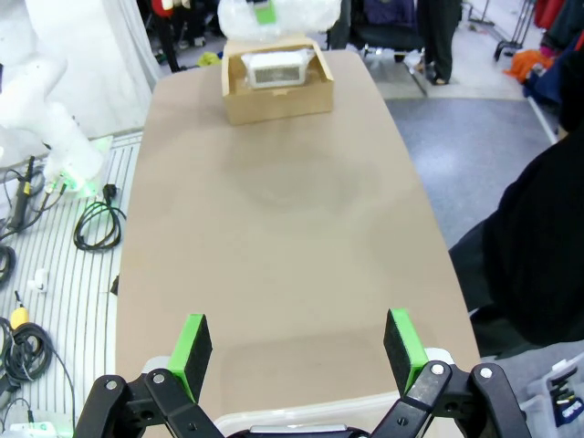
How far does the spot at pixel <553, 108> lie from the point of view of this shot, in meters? Measured from the camera, the spot at pixel <553, 108> is 2.141 m away.
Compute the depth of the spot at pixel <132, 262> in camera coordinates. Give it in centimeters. Relative to the camera, the spot at pixel <132, 262> sits at a depth of 57.1 cm.
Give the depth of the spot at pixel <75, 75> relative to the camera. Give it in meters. The z-distance from the camera to the spot at pixel <75, 75> is 1.495 m.
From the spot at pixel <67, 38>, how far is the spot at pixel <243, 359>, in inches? The segment joining the spot at pixel <67, 38> and the spot at pixel <243, 359> has a length of 72.9 in.
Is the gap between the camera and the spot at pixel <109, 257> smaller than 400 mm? no
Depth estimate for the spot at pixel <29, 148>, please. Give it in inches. In camera coordinates, the spot at pixel <29, 148> has a depth of 68.7 in.
